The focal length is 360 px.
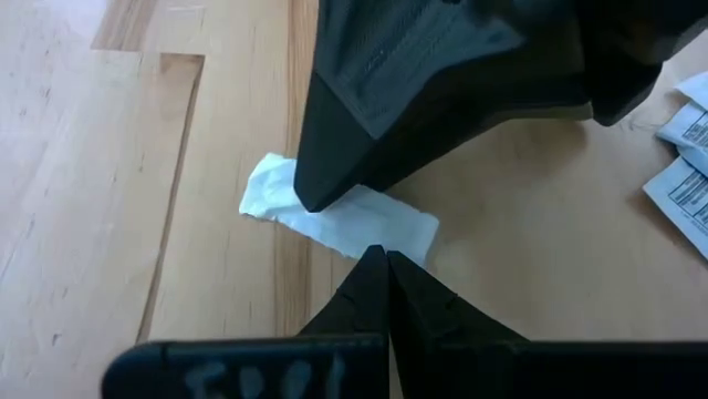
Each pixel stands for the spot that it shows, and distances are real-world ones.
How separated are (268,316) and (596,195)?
0.125 metres

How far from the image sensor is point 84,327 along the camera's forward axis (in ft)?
0.311

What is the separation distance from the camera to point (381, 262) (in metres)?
0.096

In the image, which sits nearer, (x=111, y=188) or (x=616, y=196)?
(x=111, y=188)

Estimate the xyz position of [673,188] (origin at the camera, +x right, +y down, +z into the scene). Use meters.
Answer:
(0.122, -0.005, 0.137)

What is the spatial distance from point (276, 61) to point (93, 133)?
7.1cm

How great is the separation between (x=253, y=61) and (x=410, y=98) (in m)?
0.099

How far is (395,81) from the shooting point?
0.231 feet

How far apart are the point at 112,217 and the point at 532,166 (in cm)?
14.7

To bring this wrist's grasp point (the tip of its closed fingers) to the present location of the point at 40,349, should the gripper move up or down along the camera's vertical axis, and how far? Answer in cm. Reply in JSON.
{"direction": "down", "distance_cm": 1.9}

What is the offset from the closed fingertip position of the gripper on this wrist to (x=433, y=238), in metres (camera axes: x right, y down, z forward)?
(0.015, -0.007, 0.009)

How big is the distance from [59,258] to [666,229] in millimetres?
202

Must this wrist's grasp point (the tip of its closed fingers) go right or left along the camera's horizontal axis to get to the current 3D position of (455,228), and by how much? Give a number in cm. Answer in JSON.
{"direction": "right", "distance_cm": 2.3}

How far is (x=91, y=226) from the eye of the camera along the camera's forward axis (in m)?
0.107

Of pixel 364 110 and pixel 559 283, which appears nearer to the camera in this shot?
pixel 364 110

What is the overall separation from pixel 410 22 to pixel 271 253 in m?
0.075

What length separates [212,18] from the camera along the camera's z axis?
15.4cm

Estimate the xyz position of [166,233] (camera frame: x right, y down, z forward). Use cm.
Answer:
(-5.8, 0.9, 10.9)

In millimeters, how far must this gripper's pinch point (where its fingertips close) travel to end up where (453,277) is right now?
21

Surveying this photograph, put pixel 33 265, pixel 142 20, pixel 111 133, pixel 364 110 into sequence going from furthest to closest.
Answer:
pixel 142 20
pixel 111 133
pixel 33 265
pixel 364 110

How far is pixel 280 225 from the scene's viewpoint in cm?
11.4

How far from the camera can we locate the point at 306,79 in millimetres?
144

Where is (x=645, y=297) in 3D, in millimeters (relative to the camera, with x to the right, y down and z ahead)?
(95, 31, 117)

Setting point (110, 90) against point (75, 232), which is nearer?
point (75, 232)

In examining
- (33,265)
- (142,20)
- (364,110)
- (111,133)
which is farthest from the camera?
(142,20)

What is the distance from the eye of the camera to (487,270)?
11.5cm

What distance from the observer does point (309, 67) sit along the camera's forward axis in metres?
0.147
